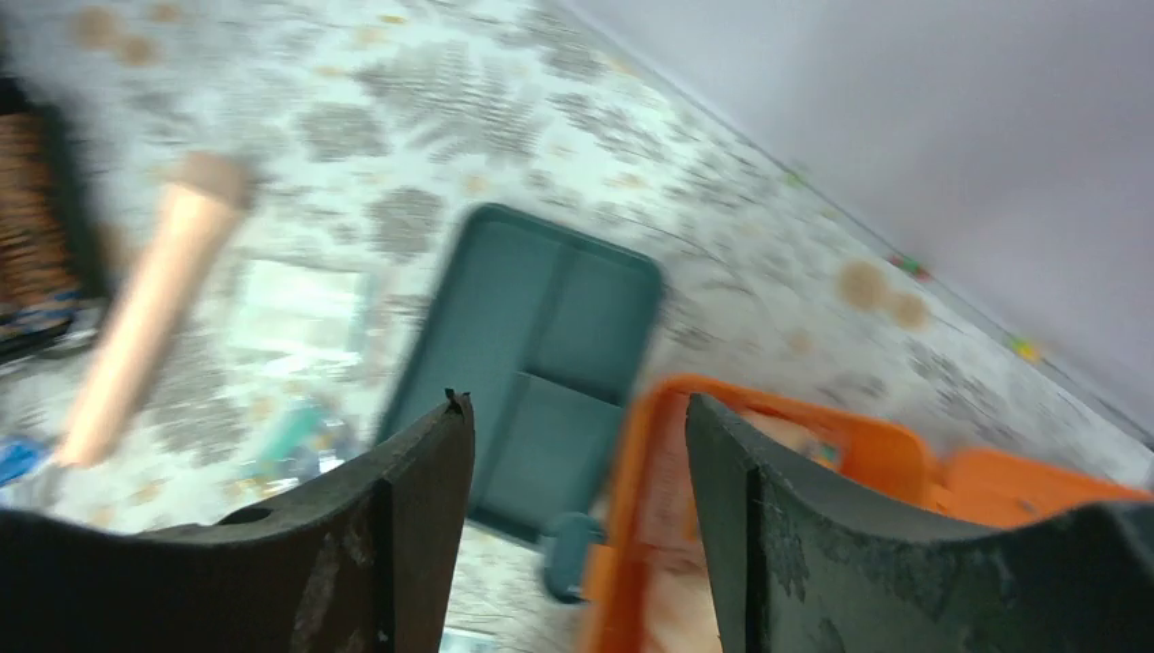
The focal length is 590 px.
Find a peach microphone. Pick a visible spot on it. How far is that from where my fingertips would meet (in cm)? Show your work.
Where the fingertips would meet: at (579, 405), depth ≈ 14.9 cm
Peach microphone: at (202, 204), depth ≈ 40.4 cm
Ahead = object depth − fingertip depth = 40.4 − 14.9 = 25.5 cm
Right of the fingertips ≈ -26.3 cm
Down from the fingertips ≈ -10.7 cm
Straight-line distance = √(ahead² + right² + down²) = √(25.5² + (-26.3)² + (-10.7)²) = 38.2 cm
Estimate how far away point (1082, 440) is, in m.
0.433
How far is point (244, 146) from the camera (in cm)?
45.5
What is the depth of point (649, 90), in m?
0.469
